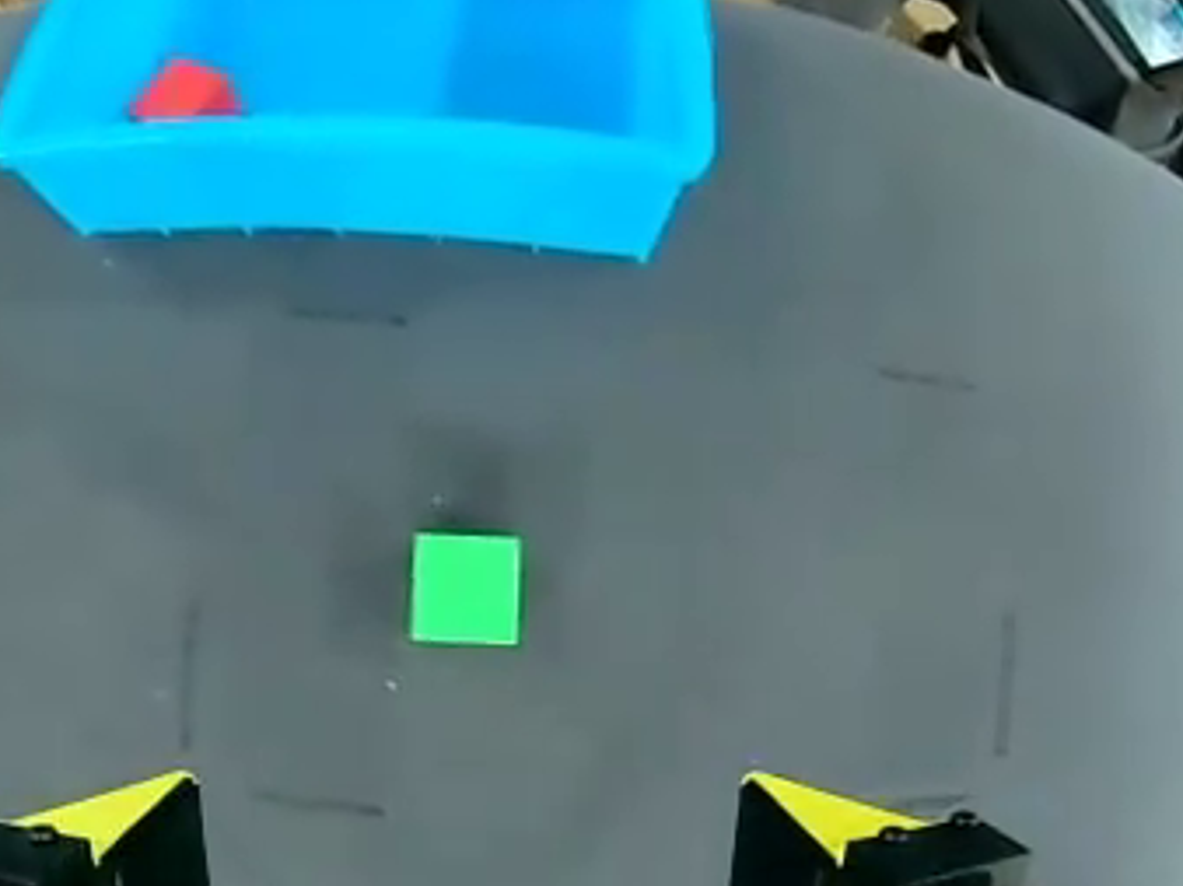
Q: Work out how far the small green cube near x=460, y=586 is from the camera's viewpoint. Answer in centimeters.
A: Approx. 20 cm.
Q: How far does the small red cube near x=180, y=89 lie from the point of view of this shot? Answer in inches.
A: Approx. 8 in.
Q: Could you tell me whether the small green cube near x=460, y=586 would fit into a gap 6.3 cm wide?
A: Yes.
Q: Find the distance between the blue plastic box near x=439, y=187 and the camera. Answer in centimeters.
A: Approx. 21 cm.
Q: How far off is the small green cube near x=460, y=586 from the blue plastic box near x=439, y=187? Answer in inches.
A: Approx. 5 in.
